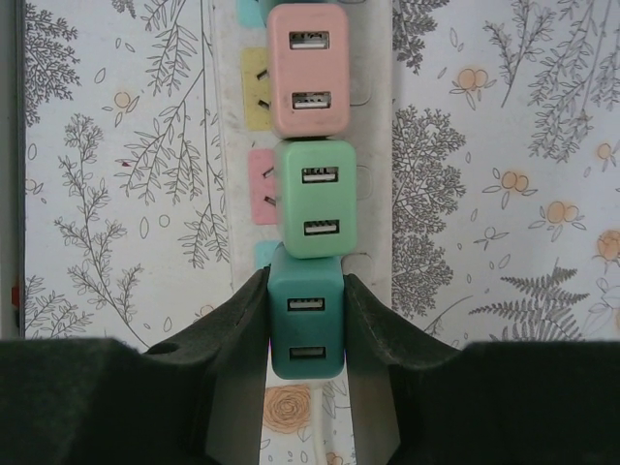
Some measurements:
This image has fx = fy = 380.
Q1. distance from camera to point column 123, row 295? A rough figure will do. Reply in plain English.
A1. Point column 123, row 295 is at a depth of 207mm.

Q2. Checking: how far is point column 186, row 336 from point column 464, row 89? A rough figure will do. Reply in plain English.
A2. The vector from point column 186, row 336 to point column 464, row 89 has a length of 189mm.

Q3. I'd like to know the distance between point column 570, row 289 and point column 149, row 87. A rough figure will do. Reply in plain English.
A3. Between point column 570, row 289 and point column 149, row 87, the distance is 267mm.

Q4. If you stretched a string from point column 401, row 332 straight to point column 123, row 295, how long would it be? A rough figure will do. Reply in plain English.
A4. The estimated distance from point column 123, row 295 to point column 401, row 332 is 173mm.

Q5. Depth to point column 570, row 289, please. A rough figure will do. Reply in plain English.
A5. From the viewpoint of this photo, point column 570, row 289 is 235mm away.

